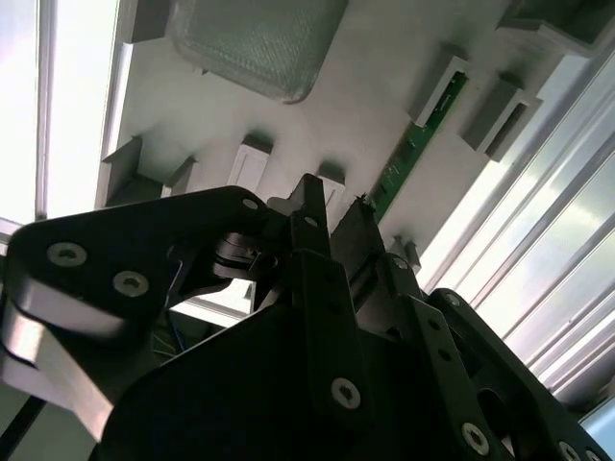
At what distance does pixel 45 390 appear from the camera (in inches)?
2.96

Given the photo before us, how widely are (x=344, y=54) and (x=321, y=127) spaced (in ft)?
0.132

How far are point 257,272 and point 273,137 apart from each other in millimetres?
128

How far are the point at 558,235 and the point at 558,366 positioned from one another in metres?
0.137

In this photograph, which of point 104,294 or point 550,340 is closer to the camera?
point 104,294

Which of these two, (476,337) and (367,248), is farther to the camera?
(367,248)

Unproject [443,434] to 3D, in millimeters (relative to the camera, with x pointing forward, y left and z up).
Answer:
(64, -24, -35)

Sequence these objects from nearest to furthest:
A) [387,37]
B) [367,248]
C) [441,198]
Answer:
[367,248]
[387,37]
[441,198]

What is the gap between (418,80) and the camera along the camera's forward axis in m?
0.201

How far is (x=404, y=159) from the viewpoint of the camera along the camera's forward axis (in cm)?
20.8

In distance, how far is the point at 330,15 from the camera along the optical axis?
0.225 feet

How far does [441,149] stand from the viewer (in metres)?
0.220

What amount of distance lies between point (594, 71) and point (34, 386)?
0.885 feet

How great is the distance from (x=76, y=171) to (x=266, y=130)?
133 millimetres

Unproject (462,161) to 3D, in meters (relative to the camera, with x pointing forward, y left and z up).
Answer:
(0.224, -0.093, 0.039)

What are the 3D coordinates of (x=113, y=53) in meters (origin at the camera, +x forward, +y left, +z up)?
(0.209, 0.107, 0.097)

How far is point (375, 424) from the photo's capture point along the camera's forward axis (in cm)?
6.6

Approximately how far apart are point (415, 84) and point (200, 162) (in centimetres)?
13.2

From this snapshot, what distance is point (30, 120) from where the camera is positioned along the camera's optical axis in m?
0.231

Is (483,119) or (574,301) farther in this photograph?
(574,301)

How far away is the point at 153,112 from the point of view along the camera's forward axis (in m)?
0.218

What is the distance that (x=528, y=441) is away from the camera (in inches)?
3.21

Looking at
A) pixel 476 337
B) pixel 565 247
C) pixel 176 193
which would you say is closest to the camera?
pixel 476 337
